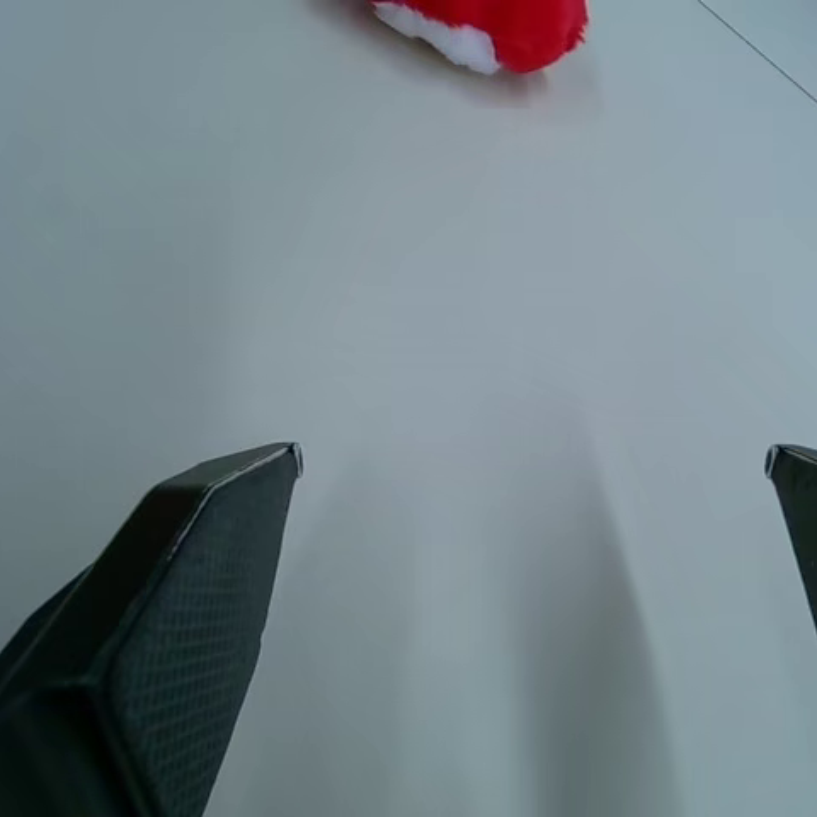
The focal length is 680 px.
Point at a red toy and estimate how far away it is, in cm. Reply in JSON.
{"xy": [487, 34], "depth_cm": 19.4}
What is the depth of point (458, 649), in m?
0.115
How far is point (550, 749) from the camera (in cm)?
11.1
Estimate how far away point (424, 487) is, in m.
0.127
